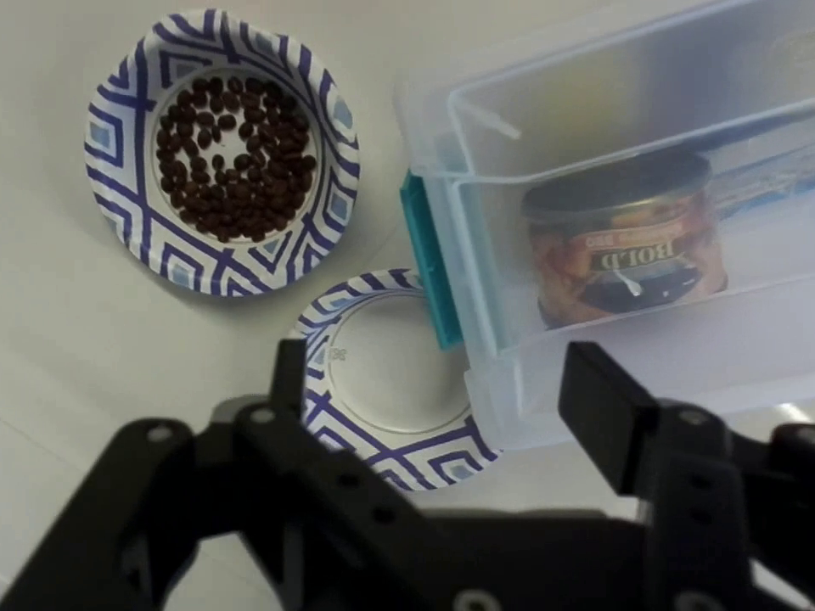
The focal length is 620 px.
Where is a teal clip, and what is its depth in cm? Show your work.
Pixel: (430, 260)
Edges: (406, 173), (452, 348)
Apparent size = √((452 - 406)² + (348 - 173)²) = 181 px
True size ≈ 7.9 cm
Depth = focal length · true size / apparent size = 620 · 7.9 / 181 = 27.1 cm
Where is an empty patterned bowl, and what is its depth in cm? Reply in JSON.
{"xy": [399, 365], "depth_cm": 40.7}
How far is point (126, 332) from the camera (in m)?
0.422
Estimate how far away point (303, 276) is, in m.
0.357
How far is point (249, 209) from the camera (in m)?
0.375
